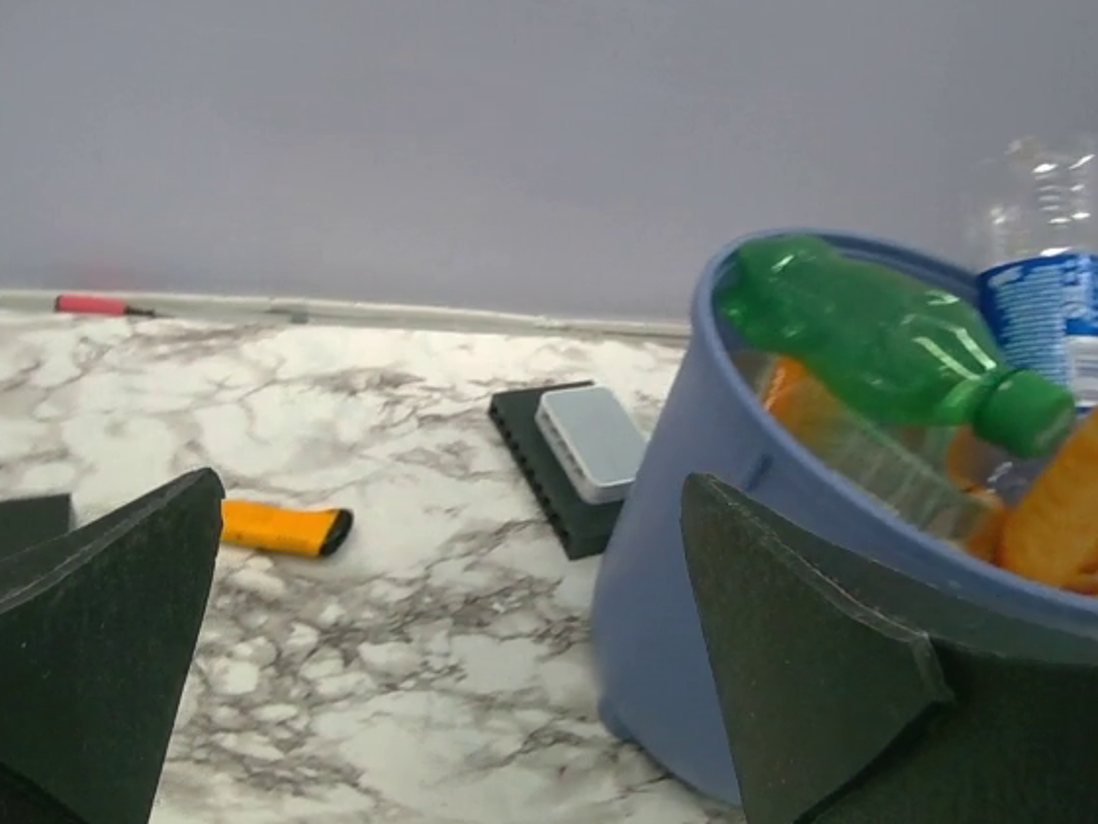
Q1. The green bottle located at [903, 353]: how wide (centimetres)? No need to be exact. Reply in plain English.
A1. The span of the green bottle located at [903, 353] from edge to edge is 6 cm.

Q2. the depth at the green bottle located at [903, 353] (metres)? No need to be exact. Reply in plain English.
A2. The z-distance from the camera to the green bottle located at [903, 353] is 0.31 m.

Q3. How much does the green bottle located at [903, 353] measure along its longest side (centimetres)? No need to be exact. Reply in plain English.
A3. A ruler laid along the green bottle located at [903, 353] would read about 15 cm.

